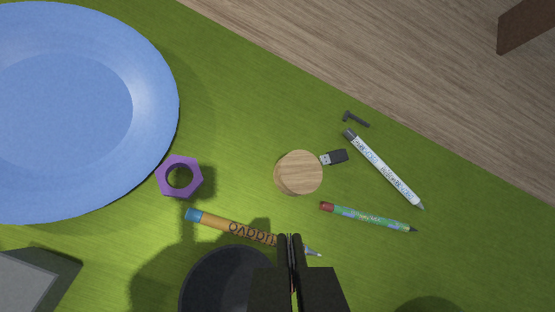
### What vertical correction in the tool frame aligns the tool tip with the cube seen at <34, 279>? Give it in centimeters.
down 2.1

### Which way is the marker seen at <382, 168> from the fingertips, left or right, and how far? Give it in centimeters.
right 12.7

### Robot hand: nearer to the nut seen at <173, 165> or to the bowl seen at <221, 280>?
bowl

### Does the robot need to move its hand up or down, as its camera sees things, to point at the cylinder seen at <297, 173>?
up

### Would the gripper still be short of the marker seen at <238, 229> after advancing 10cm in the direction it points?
no

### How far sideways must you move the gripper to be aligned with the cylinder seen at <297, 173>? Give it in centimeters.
right 1.3

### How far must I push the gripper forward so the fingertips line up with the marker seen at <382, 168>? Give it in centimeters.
14.3

